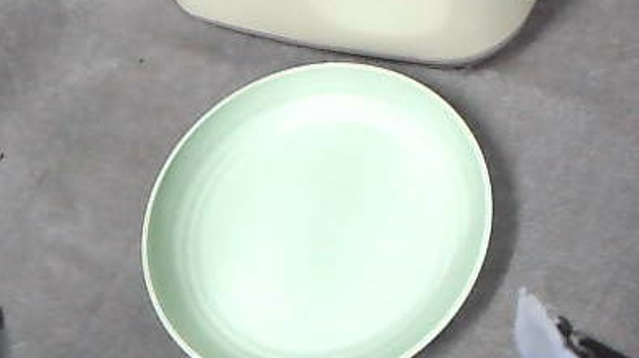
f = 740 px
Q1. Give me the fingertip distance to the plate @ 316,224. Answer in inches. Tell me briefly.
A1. Straight-line range from the fingertips to the plate @ 316,224: 11.5in.

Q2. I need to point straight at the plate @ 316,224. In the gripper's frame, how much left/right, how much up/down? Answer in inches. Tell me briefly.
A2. It's 1.1in right and 4.0in down.

